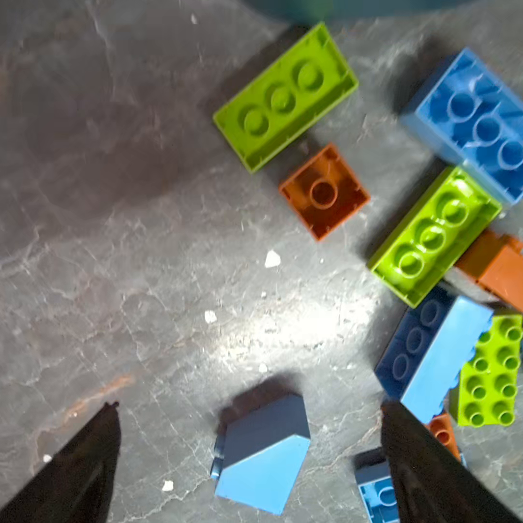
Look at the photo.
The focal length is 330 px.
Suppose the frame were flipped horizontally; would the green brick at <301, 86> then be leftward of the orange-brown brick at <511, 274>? No.
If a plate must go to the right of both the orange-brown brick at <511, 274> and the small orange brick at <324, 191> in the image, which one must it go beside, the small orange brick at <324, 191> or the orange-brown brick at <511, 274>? The orange-brown brick.
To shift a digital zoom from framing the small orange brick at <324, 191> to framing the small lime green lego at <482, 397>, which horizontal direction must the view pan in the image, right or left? Right.
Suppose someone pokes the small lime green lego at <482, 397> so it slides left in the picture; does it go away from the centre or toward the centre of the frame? Toward the centre.
